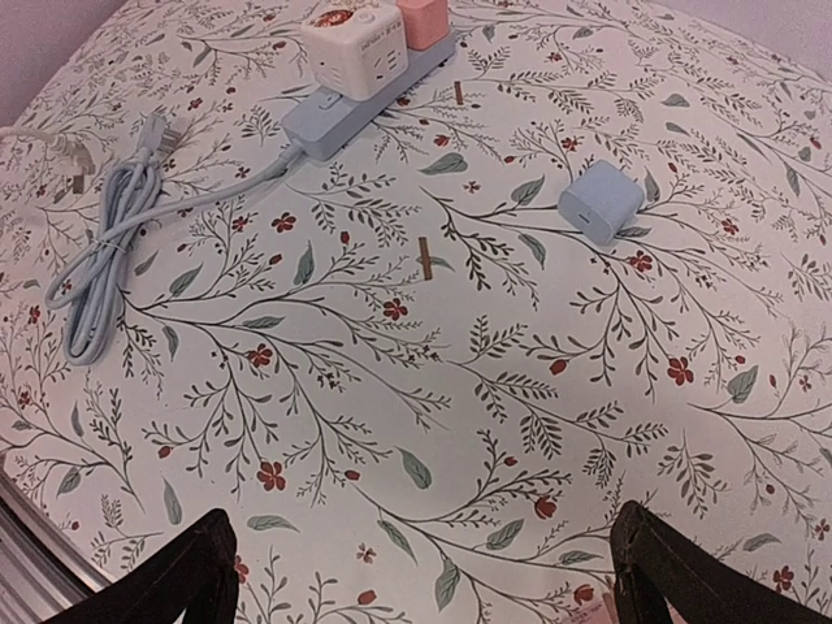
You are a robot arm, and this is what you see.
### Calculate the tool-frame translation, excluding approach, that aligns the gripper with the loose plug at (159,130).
You'd move 224 mm left and 95 mm up.

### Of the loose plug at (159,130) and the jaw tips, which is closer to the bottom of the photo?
The jaw tips are nearer the bottom of the photo than the loose plug at (159,130).

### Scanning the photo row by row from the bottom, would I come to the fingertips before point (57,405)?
Yes.

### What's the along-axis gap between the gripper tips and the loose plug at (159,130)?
293 mm.

